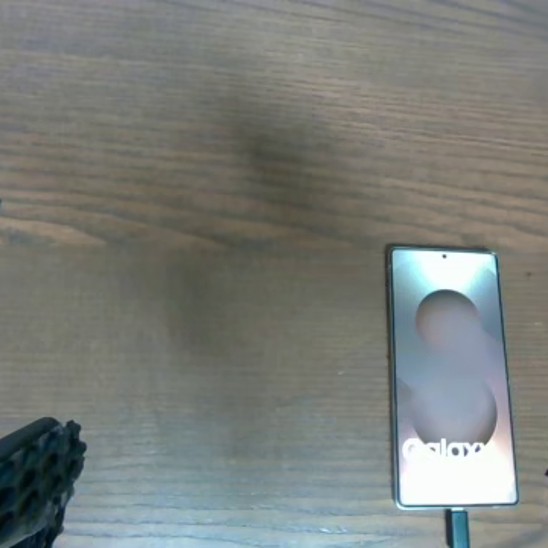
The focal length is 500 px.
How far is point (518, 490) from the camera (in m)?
0.308
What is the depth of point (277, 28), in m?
0.381
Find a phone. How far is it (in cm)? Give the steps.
Pixel: (452, 436)
Edges: (444, 249), (457, 506)
Span in pixels = sqrt((457 - 444)^2 + (506 - 249)^2) = 257 px
True span: about 16.1 cm
Depth = focal length * true span / span in pixels = 500 * 16.1 / 257 = 31.3 cm
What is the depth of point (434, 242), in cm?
34.9
